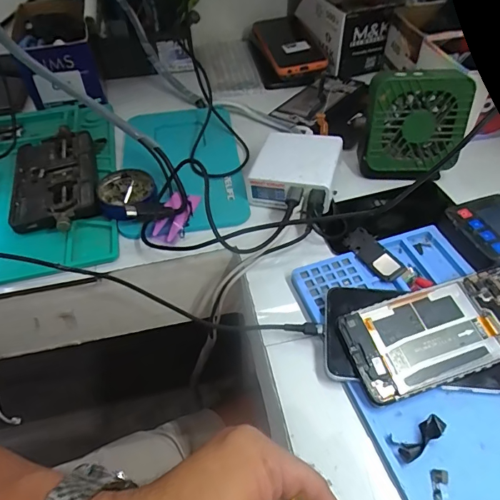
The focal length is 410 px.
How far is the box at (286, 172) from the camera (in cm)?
44.9
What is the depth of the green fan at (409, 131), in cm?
43.6
